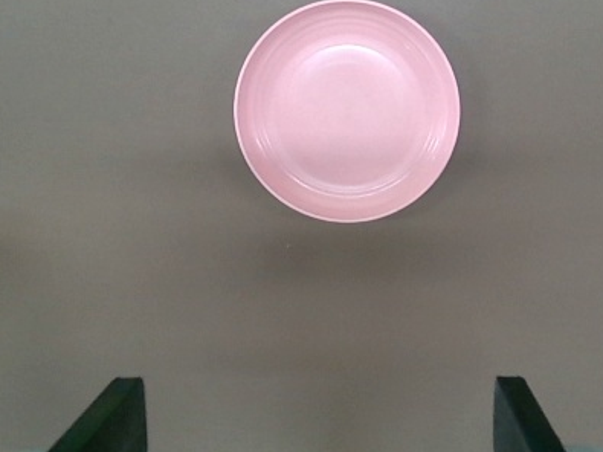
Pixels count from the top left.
> how far is the pink plate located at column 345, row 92 in front of gripper along the direction its pointing
[inches]
15.0
> wrist view, fingers at the pink plate, up or down?
up
